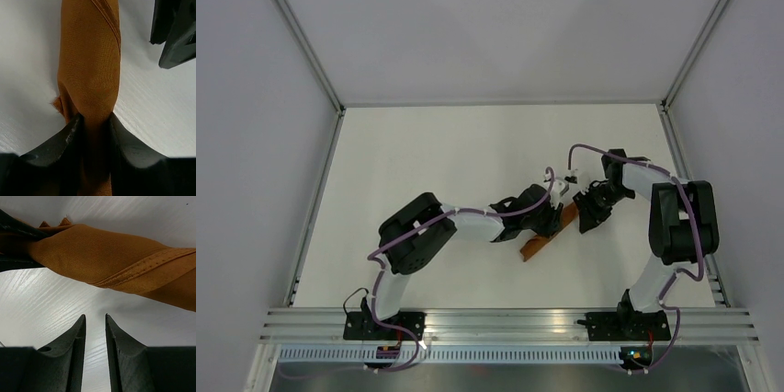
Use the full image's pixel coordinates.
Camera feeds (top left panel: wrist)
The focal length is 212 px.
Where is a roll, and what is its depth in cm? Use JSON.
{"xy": [89, 56], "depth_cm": 13.5}
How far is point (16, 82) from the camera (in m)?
0.144
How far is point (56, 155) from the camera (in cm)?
7.8
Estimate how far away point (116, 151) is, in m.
0.098
